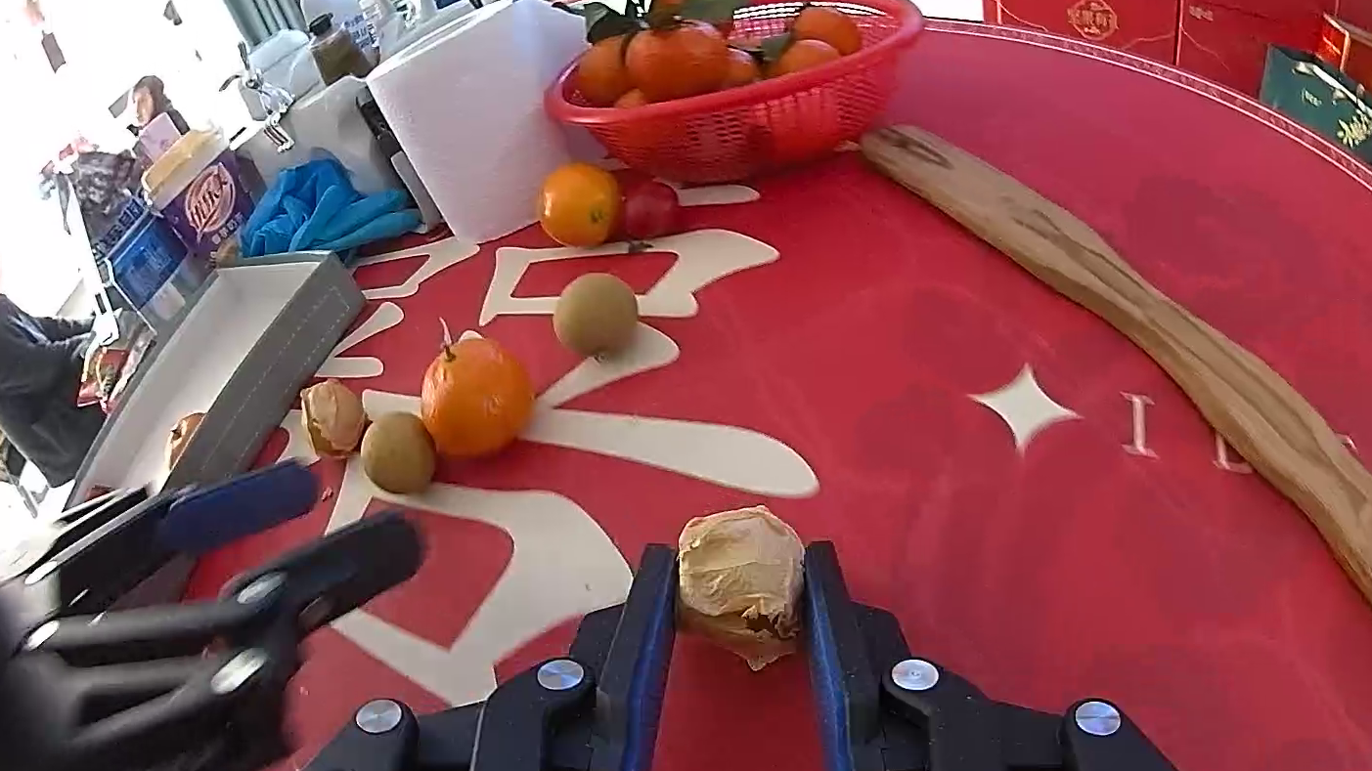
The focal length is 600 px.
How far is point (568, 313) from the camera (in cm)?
17.4
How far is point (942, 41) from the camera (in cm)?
29.8
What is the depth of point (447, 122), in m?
0.213
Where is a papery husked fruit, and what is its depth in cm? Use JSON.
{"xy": [738, 581], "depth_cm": 10.4}
